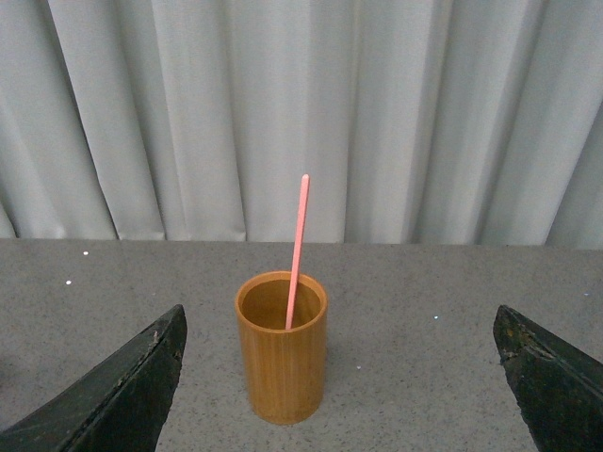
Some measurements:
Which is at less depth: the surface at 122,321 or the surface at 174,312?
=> The surface at 174,312.
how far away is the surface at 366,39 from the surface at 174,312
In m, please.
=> 0.539 metres.
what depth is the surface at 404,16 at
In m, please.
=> 0.490 metres.
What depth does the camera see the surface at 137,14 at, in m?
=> 0.505 metres.
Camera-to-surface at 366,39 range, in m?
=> 0.529 metres.
